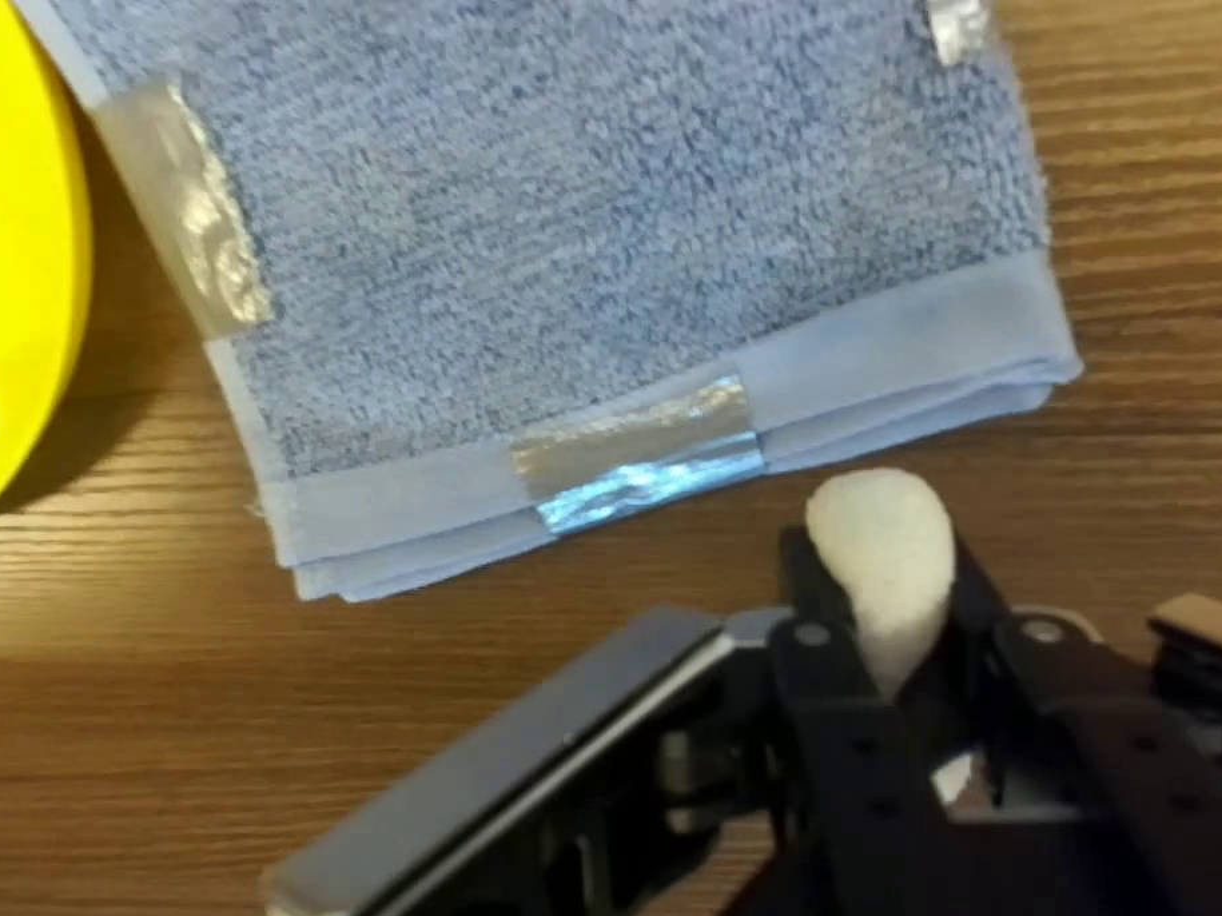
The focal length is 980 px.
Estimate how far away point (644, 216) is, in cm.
18.7
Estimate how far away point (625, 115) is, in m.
0.182
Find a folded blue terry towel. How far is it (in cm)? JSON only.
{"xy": [592, 227], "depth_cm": 18.9}
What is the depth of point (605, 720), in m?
0.109
